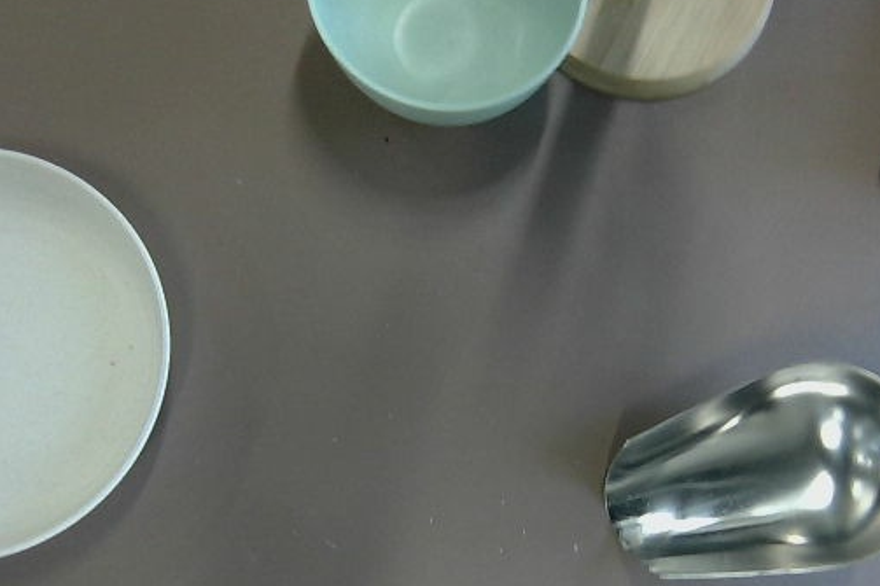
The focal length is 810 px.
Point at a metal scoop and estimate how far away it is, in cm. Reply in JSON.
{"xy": [793, 473], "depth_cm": 39.5}
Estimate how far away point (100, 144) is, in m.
0.427
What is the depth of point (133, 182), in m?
0.426
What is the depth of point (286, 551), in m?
0.405
